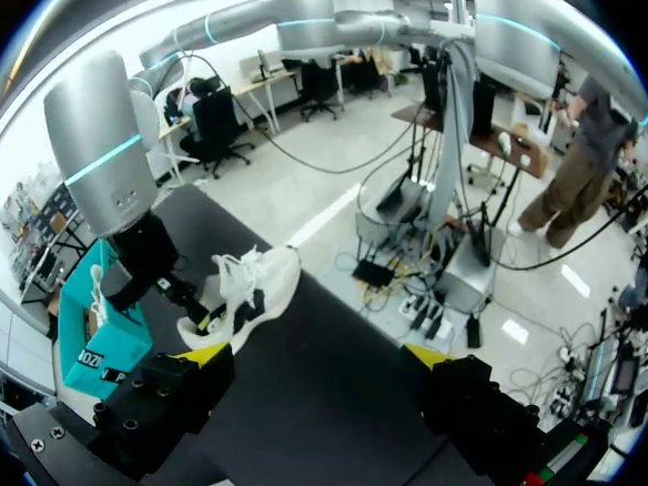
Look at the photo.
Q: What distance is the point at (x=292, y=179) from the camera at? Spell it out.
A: two thousand one hundred seven millimetres
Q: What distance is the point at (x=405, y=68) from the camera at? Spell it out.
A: four thousand thirty-seven millimetres
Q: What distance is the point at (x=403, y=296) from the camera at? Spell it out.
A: one thousand eighty-three millimetres
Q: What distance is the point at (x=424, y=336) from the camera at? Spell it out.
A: nine hundred eighteen millimetres
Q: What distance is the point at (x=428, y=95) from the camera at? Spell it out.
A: nine hundred twenty millimetres
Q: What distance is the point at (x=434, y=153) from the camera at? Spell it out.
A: two thousand ninety-nine millimetres
